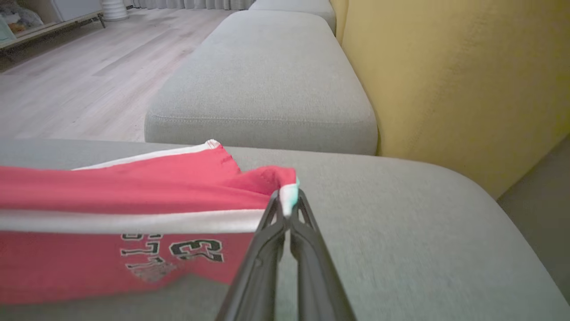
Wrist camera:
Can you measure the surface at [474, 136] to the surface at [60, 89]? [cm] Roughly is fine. 194 cm
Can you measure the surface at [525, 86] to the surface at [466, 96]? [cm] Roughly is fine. 8 cm
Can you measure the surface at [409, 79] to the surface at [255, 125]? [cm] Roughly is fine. 32 cm
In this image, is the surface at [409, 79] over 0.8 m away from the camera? no
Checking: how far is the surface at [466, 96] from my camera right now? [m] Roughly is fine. 0.35 m
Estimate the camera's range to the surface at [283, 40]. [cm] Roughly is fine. 75 cm
